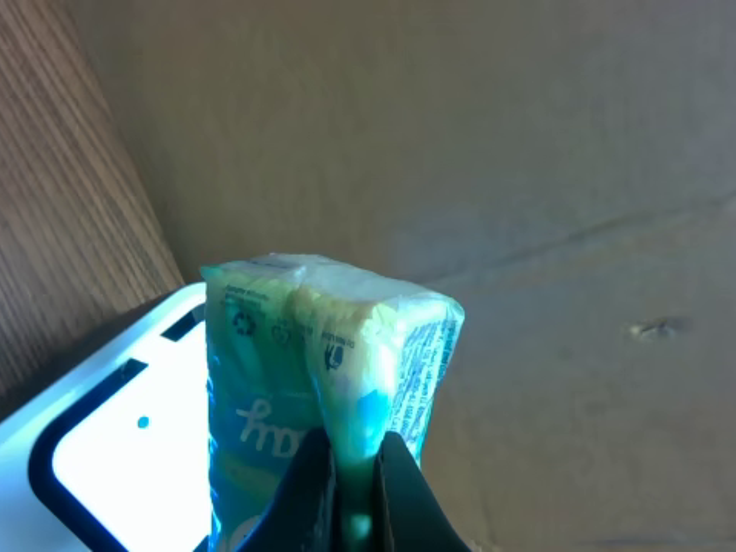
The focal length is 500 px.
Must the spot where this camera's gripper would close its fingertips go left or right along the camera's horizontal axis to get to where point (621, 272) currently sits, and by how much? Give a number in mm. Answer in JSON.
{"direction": "right", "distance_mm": 103}

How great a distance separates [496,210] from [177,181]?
0.183 meters

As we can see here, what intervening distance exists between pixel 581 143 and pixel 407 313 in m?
0.144

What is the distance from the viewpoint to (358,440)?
0.264 ft

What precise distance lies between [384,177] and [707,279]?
140 mm

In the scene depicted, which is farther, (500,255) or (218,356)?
(500,255)

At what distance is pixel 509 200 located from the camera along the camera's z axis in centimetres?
21.4

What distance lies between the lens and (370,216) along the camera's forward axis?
0.802 ft

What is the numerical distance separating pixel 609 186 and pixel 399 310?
0.145m

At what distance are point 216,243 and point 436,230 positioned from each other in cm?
13.1

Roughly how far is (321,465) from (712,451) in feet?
0.636

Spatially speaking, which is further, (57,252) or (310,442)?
(57,252)

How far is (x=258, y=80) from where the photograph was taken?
25.5 centimetres

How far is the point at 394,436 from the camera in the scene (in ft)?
0.290

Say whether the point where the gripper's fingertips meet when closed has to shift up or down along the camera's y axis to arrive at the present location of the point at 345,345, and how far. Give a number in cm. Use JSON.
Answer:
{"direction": "up", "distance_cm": 2.3}

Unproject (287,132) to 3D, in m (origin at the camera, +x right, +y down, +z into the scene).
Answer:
(-0.041, -0.074, 0.254)

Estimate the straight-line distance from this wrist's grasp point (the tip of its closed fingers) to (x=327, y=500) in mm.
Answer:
23

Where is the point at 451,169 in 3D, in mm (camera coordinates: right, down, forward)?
(37, -48, 222)

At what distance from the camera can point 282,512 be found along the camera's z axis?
6.3 centimetres

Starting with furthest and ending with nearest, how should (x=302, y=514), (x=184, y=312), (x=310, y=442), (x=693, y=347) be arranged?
(x=693, y=347)
(x=184, y=312)
(x=310, y=442)
(x=302, y=514)

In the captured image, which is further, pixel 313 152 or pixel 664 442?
pixel 313 152

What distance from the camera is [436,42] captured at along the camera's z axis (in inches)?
8.41

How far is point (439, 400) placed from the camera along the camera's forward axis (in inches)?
9.77

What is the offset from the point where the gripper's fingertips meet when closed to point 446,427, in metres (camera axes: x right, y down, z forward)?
(0.040, 0.041, 0.154)

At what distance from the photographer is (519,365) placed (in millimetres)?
227

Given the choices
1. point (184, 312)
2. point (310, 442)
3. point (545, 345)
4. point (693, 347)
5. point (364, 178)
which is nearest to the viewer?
point (310, 442)

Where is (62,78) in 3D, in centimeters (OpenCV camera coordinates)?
(-15.6, -10.1, 25.1)
